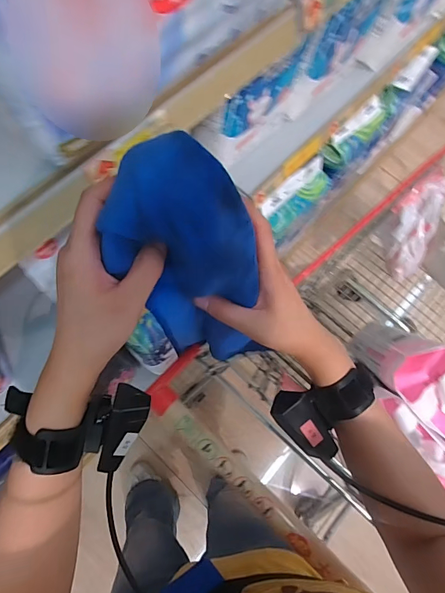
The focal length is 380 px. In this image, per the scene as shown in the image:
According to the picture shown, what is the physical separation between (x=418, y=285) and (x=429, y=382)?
1.595ft

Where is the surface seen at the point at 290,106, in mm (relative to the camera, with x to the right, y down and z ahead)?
(171, -476, 946)

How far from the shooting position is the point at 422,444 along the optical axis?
55.5 centimetres

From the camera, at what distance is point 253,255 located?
0.290 meters

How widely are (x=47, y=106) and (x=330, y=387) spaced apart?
0.358 meters

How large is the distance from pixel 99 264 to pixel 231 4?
0.337 meters

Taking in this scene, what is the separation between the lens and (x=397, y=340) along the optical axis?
0.680 metres

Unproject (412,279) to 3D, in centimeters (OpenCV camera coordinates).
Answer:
(51.8, -4.6, 103.0)

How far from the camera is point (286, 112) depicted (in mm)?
953

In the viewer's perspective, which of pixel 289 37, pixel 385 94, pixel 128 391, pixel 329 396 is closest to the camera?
pixel 128 391

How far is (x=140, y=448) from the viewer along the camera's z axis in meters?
1.285

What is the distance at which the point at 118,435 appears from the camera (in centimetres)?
29.7

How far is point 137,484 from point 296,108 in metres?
1.233

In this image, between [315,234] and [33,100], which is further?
[315,234]

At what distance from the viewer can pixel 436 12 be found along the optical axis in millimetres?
1085

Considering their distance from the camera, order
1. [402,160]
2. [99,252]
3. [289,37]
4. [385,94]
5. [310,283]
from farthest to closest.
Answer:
[402,160], [385,94], [310,283], [289,37], [99,252]

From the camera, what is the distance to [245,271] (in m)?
0.289

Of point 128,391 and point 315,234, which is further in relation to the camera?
point 315,234

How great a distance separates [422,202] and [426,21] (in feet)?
2.008

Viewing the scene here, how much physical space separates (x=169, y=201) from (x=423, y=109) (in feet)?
5.200

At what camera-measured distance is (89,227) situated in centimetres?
24.1

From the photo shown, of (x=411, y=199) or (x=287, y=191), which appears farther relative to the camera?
(x=287, y=191)

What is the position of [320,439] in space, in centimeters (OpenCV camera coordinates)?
(8.7, 12.8, 33.7)
